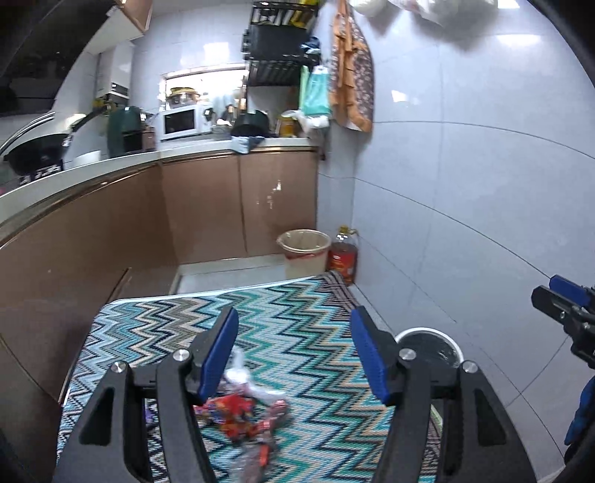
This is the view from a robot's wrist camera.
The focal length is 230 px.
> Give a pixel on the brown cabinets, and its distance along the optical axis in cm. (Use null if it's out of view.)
x=208, y=211, 125 cm
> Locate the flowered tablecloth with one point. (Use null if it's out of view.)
null
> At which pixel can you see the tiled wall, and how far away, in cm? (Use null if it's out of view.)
x=464, y=204, 53 cm
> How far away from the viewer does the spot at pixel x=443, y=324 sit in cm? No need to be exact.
Approx. 65 cm
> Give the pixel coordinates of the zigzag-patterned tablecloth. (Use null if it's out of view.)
x=308, y=334
